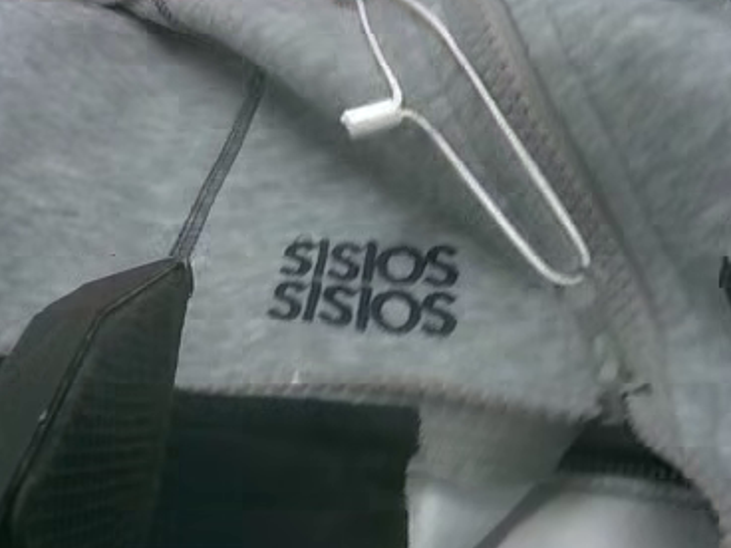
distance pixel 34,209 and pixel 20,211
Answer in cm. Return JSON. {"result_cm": 0.3}
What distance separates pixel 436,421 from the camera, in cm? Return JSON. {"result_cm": 12.7}
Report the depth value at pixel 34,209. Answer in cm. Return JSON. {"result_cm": 16.1}
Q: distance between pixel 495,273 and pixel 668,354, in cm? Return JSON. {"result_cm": 3.4}
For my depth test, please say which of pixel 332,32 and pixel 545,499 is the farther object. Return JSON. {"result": "pixel 332,32"}
